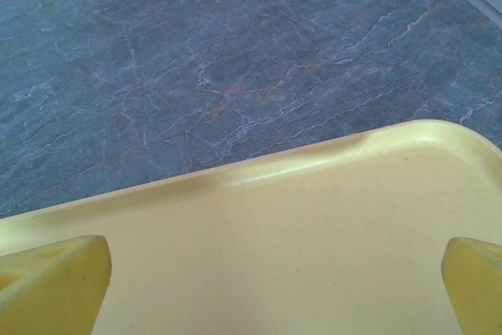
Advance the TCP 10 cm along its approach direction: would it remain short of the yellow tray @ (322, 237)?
Nope
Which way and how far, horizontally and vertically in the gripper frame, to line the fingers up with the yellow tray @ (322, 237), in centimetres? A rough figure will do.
right: 2; down: 4
